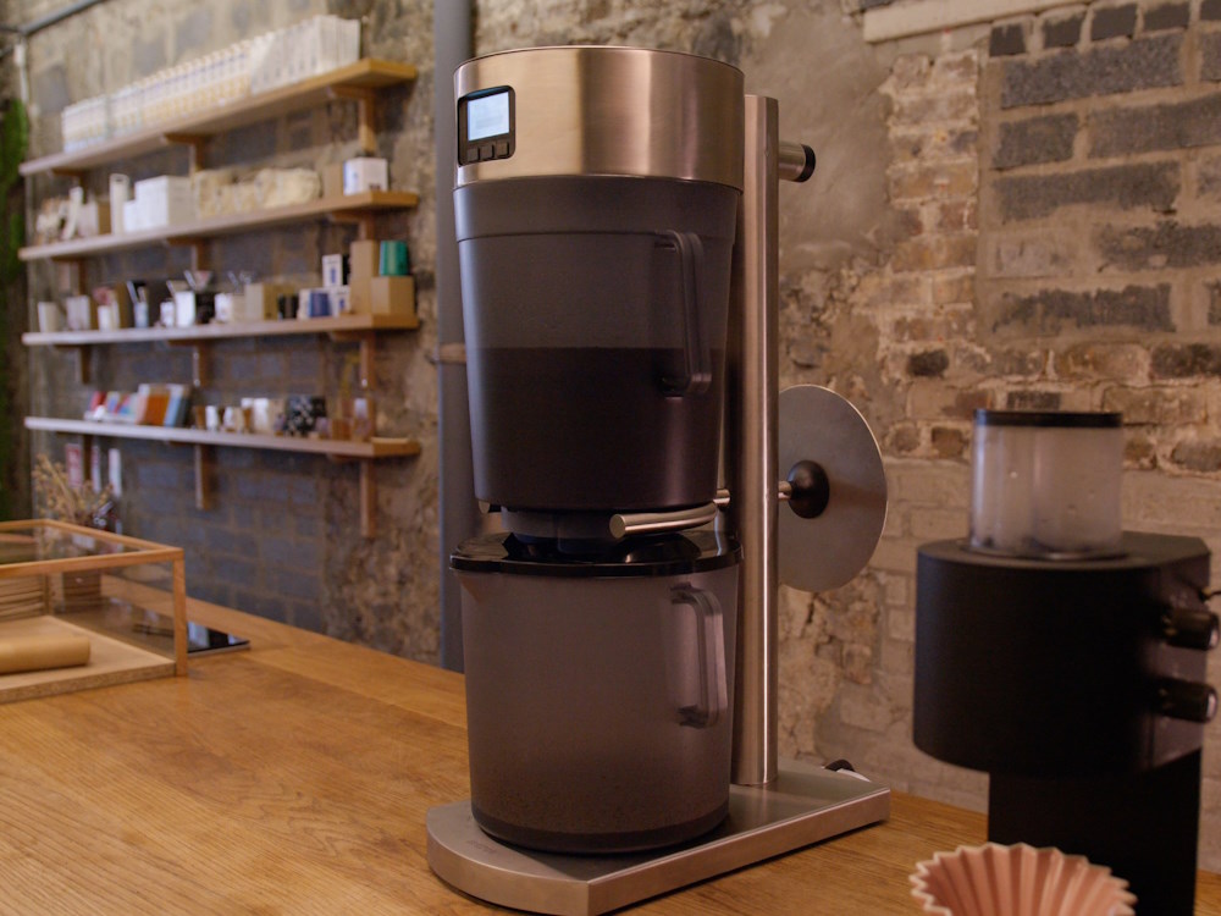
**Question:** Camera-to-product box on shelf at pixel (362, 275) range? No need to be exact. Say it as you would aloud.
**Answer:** four hundred forty-six centimetres

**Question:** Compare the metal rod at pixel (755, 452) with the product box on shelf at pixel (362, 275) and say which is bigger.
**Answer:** the metal rod

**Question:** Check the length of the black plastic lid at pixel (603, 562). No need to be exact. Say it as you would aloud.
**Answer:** twenty-three centimetres

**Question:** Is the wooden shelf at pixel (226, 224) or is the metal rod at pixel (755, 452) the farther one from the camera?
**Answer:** the wooden shelf

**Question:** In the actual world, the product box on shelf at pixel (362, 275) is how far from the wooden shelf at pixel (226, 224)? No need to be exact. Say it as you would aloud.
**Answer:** sixty-three centimetres

